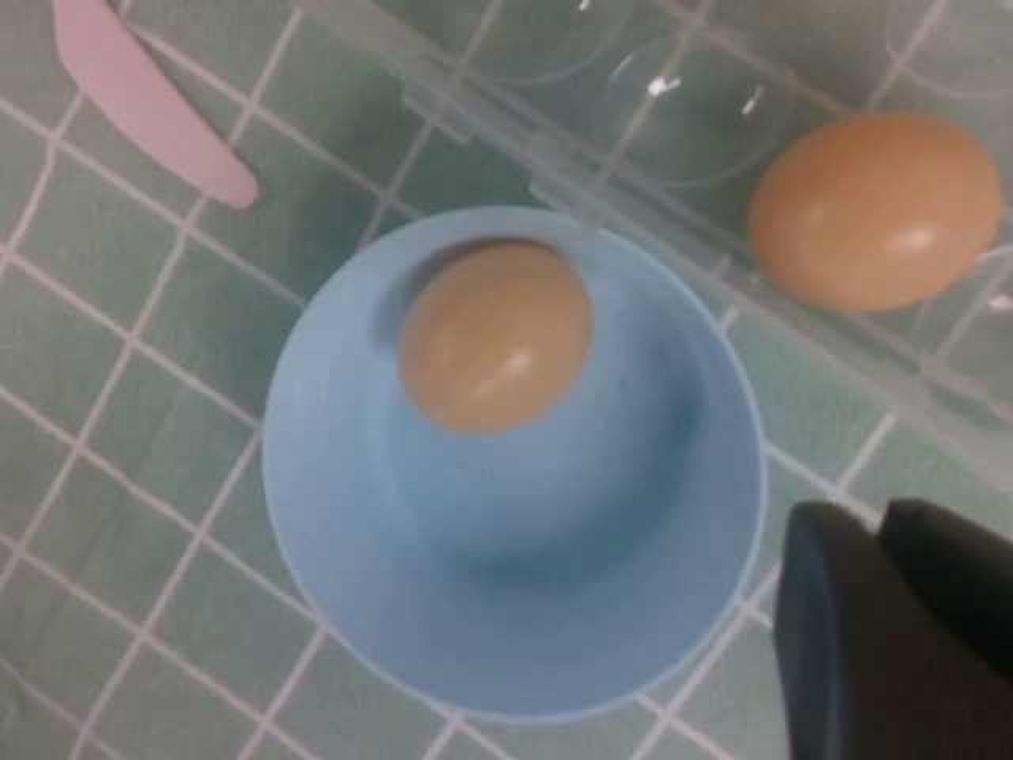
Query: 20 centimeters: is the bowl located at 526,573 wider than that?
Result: no
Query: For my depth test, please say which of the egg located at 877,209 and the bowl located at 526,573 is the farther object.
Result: Looks like the bowl.
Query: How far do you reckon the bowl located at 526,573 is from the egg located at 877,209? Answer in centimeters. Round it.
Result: Just about 13 centimeters.
